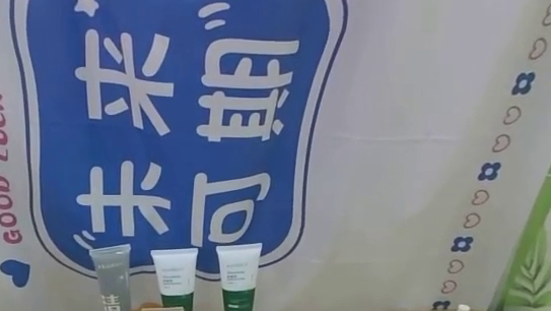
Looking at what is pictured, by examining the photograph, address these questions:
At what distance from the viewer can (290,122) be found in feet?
2.24

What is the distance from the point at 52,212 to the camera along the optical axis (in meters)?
0.63

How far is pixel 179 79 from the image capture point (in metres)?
0.58

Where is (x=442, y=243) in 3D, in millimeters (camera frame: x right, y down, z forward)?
(262, 160, 819)

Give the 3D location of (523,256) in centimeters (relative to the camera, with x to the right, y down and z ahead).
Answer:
(38.7, 18.2, 82.8)

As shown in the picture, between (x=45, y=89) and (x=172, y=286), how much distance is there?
1.011 feet

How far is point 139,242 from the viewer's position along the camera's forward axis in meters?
0.68

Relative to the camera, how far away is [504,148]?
2.530 feet

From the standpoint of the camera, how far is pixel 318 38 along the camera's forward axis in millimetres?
653

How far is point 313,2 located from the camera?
2.033 feet

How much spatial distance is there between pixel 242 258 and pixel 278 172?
184 mm

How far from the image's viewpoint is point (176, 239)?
0.69 meters

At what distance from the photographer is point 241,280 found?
0.57 meters

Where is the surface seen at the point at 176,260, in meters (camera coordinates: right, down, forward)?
(-0.114, 0.135, 0.546)
